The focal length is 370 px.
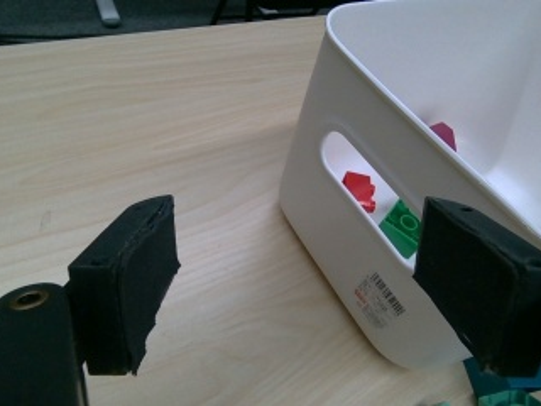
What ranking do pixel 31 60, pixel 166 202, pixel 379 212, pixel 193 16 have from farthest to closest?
pixel 193 16 > pixel 31 60 > pixel 379 212 > pixel 166 202

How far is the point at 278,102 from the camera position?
37.8cm

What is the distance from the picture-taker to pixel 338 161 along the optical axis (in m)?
0.318

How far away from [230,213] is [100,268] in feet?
0.708

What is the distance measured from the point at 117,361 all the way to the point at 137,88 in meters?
0.325

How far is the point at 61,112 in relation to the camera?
0.309 metres

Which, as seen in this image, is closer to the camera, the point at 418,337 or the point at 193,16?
the point at 418,337

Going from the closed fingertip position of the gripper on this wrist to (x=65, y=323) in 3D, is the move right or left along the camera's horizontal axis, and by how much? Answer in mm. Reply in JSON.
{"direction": "left", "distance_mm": 43}

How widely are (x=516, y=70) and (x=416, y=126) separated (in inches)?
10.14

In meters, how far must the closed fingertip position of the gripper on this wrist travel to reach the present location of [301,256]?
0.163

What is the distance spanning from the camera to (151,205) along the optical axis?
9.3cm

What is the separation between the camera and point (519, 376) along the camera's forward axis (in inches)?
2.74

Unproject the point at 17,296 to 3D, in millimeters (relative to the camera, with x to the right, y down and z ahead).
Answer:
(-47, 17, 66)

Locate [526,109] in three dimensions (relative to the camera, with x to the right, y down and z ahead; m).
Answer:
(0.232, -0.085, 0.333)

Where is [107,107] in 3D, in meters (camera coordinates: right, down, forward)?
(-0.146, -0.086, 0.324)

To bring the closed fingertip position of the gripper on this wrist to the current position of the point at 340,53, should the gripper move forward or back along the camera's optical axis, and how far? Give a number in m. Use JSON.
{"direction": "forward", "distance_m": 0.056}

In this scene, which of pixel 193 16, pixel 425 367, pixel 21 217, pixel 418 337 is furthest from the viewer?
pixel 193 16

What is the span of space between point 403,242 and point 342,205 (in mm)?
95

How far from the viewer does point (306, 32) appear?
1.580ft

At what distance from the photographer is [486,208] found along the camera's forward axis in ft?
0.428

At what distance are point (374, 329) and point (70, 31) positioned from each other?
5.510 ft

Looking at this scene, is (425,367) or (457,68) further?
(457,68)

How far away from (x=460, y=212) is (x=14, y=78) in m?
0.381

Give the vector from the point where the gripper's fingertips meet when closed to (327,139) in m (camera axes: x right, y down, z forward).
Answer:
(0.022, -0.041, 0.088)

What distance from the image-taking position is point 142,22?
5.174 feet

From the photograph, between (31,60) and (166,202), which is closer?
(166,202)

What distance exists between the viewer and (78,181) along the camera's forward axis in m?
0.271
